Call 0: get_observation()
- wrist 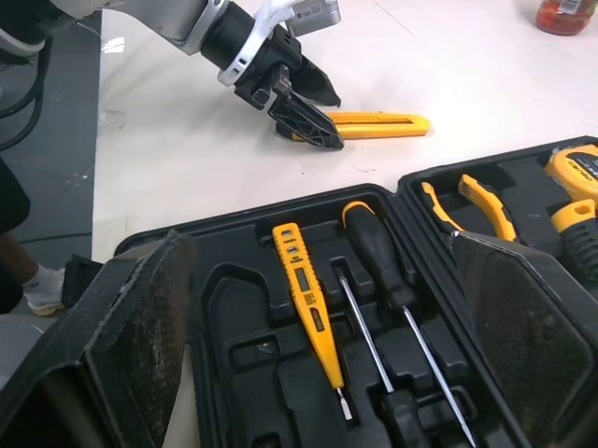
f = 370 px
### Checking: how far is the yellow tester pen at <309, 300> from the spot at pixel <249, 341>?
I get 4.1 cm.

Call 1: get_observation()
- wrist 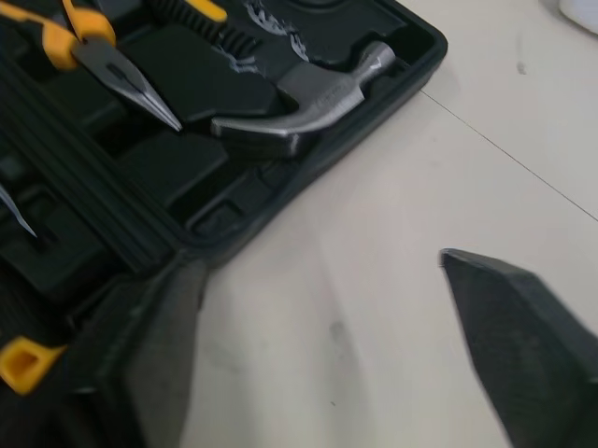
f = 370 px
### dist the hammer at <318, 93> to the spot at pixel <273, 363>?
Around 12.6 cm.

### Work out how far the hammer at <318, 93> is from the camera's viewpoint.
Depth: 18.1 cm.

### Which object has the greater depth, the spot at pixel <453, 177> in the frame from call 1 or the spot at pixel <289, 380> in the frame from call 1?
The spot at pixel <453, 177> in the frame from call 1, I'd say.

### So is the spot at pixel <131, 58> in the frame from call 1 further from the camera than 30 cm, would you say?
no

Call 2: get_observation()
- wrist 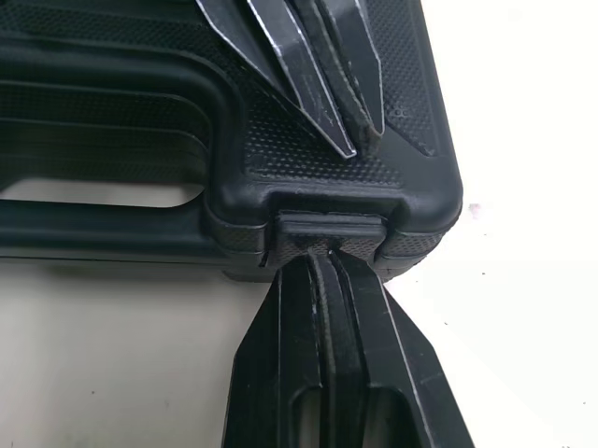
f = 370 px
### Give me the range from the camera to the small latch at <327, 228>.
8.7 cm.

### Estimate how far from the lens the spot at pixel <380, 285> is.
7.2 cm, roughly.

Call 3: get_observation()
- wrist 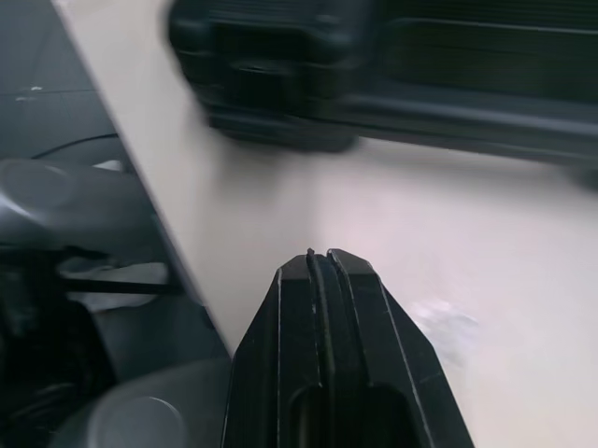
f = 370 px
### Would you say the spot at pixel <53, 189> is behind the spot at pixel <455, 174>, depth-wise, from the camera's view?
yes

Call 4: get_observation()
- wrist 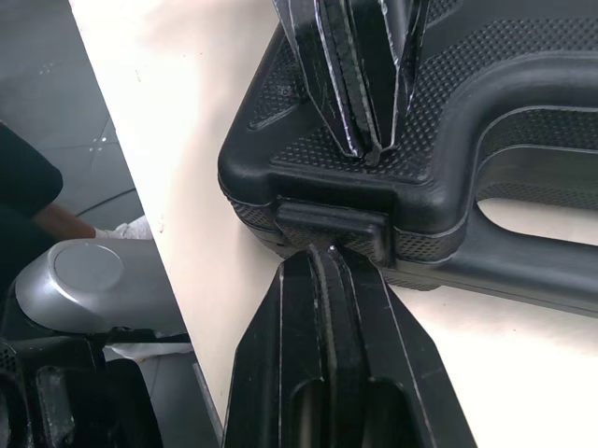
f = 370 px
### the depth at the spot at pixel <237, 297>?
Somewhere near 13.5 cm.

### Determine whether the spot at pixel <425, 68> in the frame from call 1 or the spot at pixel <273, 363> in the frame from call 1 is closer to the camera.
The spot at pixel <273, 363> in the frame from call 1.

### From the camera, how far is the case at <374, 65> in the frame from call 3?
That's 12.4 cm.

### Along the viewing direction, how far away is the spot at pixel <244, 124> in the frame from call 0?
Around 35.4 cm.

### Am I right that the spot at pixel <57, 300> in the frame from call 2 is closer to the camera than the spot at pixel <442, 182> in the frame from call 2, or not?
no

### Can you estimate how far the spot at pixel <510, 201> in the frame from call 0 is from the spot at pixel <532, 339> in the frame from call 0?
It's about 21.4 cm.

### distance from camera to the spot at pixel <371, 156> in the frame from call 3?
I'd estimate 13.8 cm.

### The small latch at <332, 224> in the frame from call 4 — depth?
Depth: 9.1 cm.

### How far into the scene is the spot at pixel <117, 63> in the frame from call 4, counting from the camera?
About 22.3 cm.

